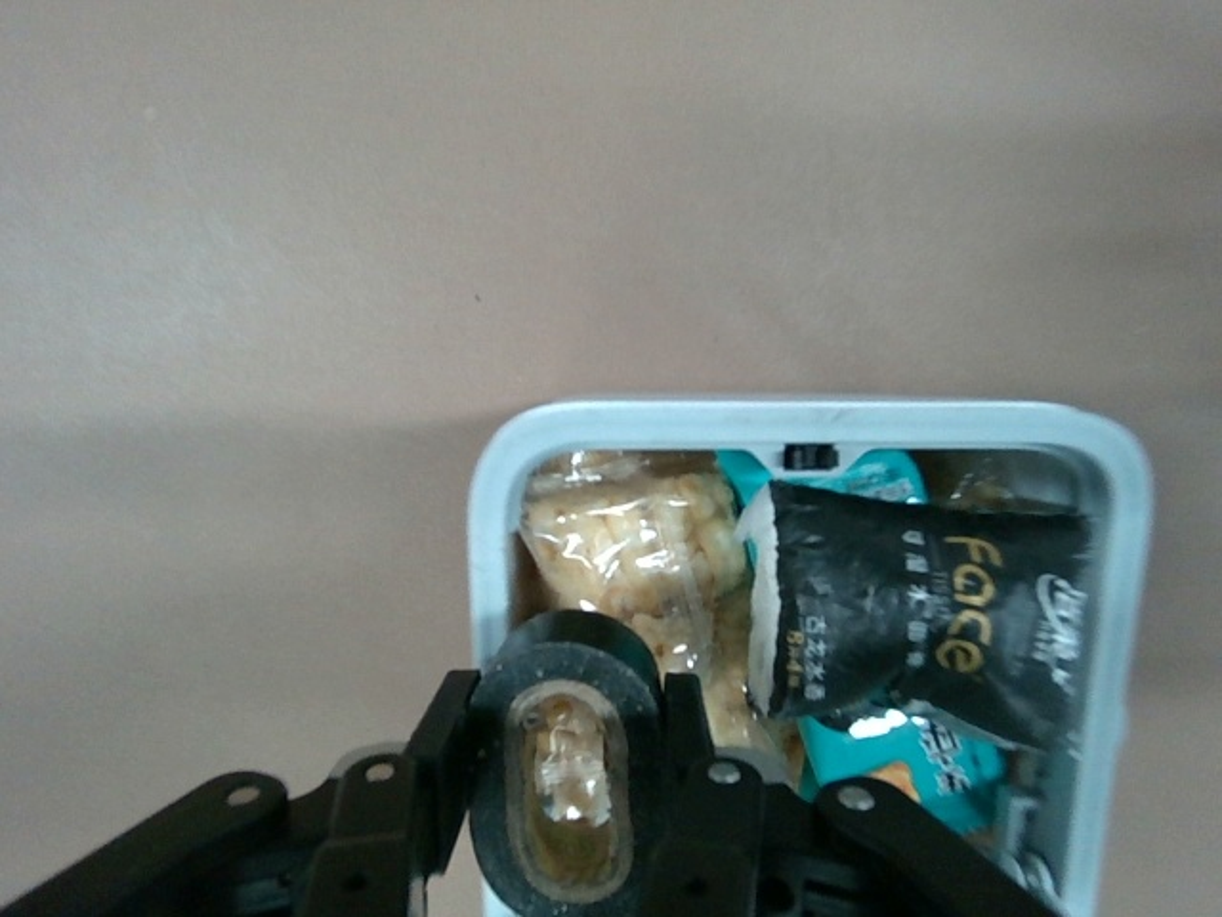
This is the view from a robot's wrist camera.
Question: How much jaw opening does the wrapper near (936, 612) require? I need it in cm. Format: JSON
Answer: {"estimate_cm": 4.7}

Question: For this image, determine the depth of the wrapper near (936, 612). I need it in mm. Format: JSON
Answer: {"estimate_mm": 162}

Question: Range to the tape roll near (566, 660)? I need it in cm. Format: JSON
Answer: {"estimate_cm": 14.2}

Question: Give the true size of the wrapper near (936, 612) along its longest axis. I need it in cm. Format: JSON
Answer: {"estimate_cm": 7.7}

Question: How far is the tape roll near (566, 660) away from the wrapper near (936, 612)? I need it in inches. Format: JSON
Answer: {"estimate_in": 3.3}

